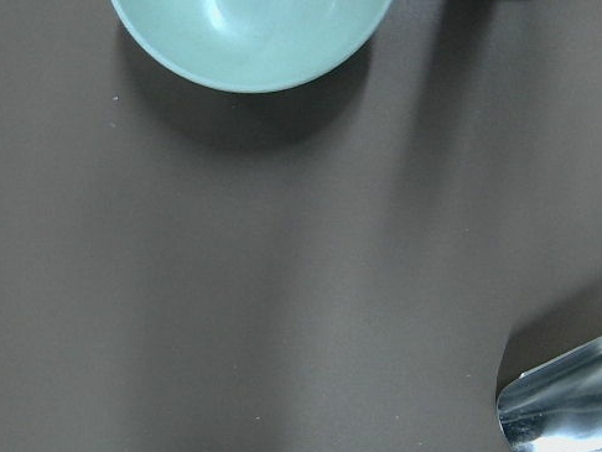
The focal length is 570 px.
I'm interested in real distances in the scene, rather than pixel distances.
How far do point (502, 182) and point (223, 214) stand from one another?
0.489ft

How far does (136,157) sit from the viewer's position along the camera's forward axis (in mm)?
311

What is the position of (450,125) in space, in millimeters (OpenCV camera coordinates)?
(79, -53, 303)

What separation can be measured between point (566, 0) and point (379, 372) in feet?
0.716

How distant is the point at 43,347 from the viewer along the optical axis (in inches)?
12.47

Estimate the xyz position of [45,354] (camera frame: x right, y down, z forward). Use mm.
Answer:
(-142, 72, 317)

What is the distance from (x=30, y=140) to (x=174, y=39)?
0.106m

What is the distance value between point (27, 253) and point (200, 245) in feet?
0.317

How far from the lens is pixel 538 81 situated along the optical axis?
0.301 metres

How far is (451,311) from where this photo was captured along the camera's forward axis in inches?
12.08

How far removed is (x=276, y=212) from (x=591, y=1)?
19.7 centimetres

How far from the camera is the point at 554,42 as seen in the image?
0.300 meters

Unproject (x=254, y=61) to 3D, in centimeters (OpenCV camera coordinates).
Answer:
(-2.4, -8.5, 29.3)

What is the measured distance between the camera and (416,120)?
304 millimetres

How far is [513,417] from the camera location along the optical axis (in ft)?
0.992

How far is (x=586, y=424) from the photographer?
0.965 ft

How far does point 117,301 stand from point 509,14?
0.260 meters

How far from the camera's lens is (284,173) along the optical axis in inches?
12.12
